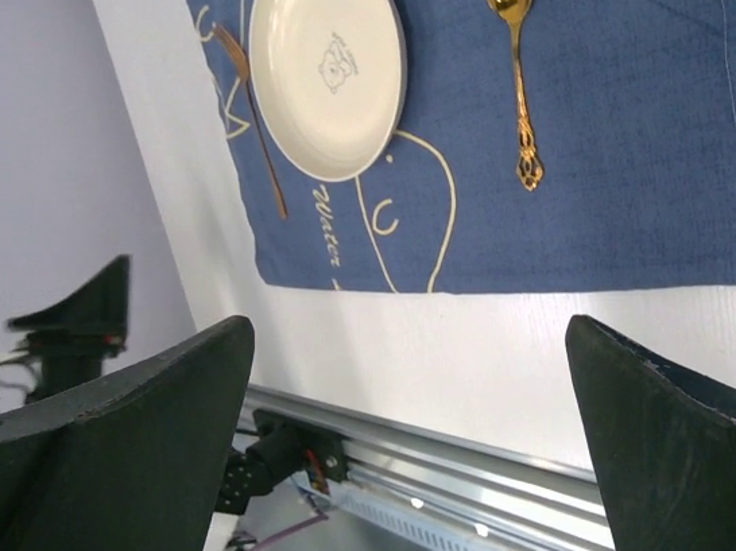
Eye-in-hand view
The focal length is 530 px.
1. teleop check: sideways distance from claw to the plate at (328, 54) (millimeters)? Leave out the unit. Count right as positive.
-78
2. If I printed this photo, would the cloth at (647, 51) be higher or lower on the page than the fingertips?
higher
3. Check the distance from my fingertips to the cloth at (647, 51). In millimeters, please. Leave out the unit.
241
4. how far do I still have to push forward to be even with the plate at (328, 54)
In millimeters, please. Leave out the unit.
354
